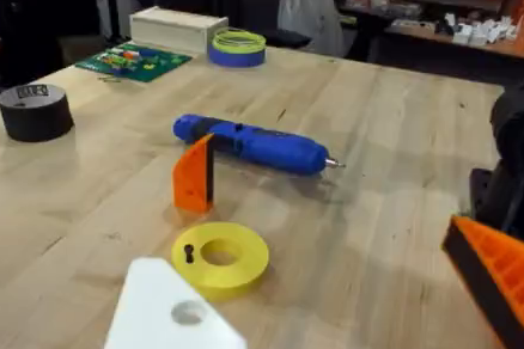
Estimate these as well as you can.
Q: Ignore everything else; how wide is the blue screwdriver?
Options: 45 mm | 30 mm
A: 45 mm
Q: what's the real distance the blue screwdriver at column 280, row 149 to the dark screw at column 188, row 248
Options: 94 mm | 420 mm | 199 mm | 45 mm
A: 199 mm
Q: How wide is the black tape roll, for grasping purposes?
Options: 81 mm | 47 mm | 27 mm
A: 81 mm
Q: How long is the blue screwdriver in reality?
Options: 106 mm | 226 mm | 50 mm
A: 226 mm
Q: What's nearer the camera in this picture, the dark screw at column 188, row 248 or the black tape roll?
Options: the dark screw | the black tape roll
A: the dark screw
